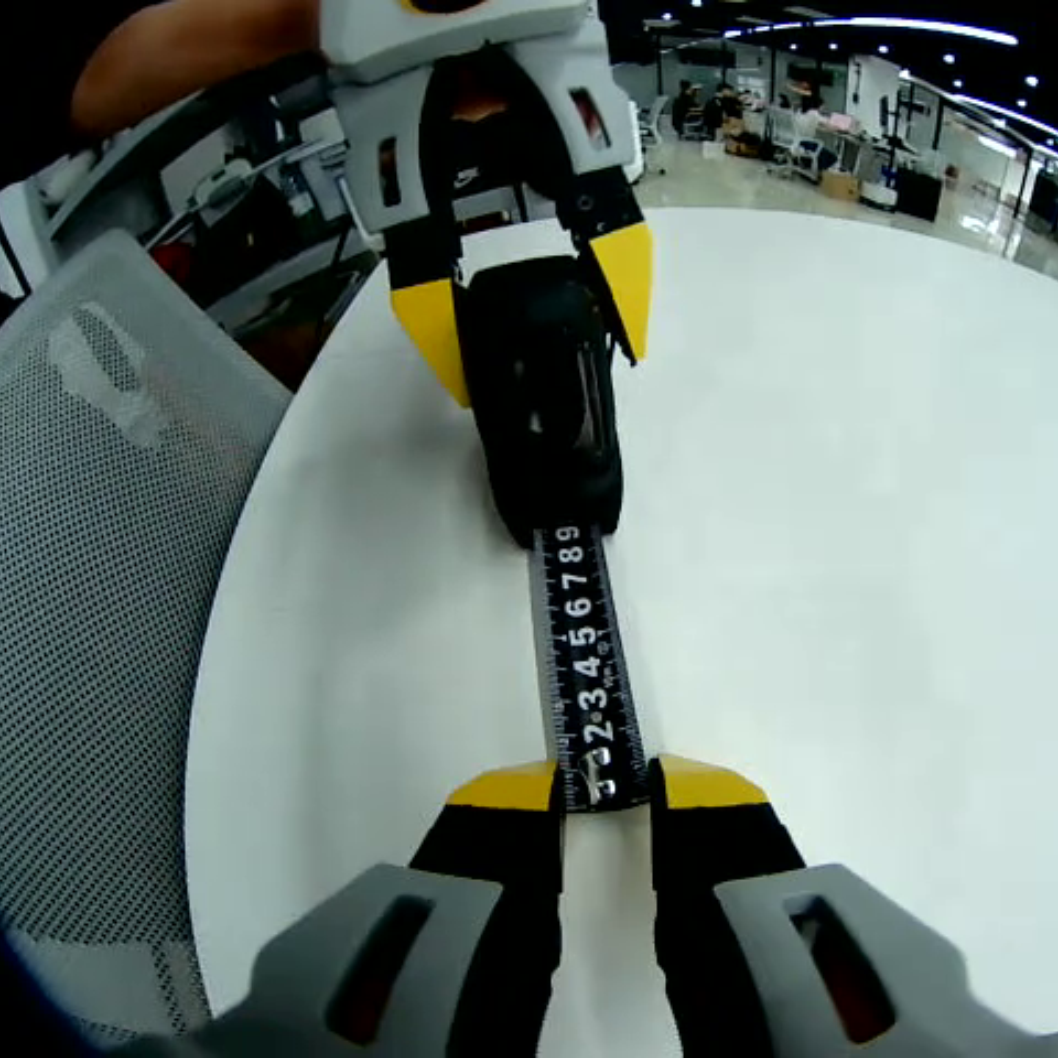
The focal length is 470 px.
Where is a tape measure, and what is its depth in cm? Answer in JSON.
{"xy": [600, 748], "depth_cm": 11.9}
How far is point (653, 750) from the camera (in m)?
0.129
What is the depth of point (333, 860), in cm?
10.9
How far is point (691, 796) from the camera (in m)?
0.085
